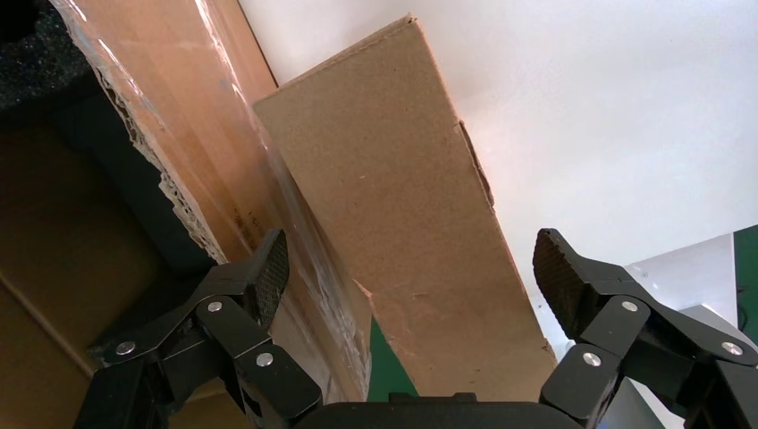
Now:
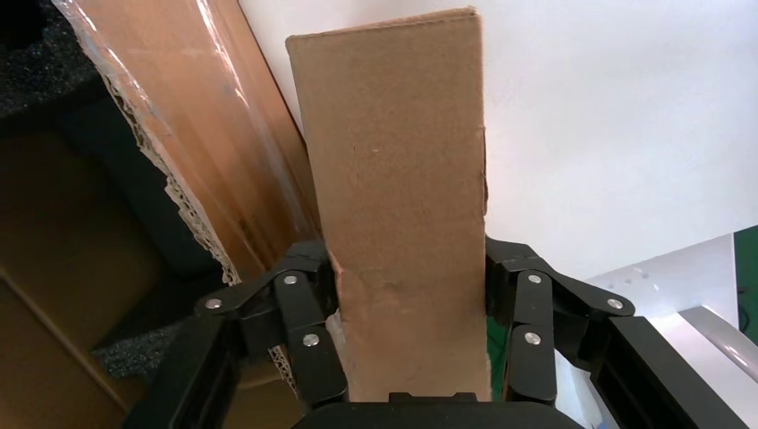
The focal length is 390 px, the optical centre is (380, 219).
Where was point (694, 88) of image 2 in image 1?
[698, 86]
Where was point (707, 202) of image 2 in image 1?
[709, 201]
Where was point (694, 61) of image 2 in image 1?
[698, 58]
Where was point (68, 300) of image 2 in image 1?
[64, 298]
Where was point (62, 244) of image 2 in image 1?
[57, 241]
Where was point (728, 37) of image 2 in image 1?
[733, 34]
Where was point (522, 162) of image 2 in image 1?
[523, 160]
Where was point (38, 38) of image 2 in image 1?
[31, 32]
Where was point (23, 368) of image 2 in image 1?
[18, 367]
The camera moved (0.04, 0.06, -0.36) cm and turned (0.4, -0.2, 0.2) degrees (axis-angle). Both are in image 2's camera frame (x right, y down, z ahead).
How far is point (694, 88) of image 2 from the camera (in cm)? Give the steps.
Match in image 1: (698, 86)
Lens distortion: small
With the camera's turn undone = (698, 86) rotated by (-0.4, 0.2, -0.2) degrees = (699, 88)
Disparity in x = 699 - 694 = 5 px, too small to triangulate
Depth by eye ≈ 31.1 cm
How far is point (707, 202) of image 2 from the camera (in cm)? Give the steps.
Match in image 1: (709, 201)
Lens distortion: small
With the camera's turn undone = (709, 201) rotated by (-0.4, 0.2, -0.2) degrees = (711, 203)
Disparity in x = 711 - 707 = 4 px, too small to triangulate
Depth by eye ≈ 36.2 cm
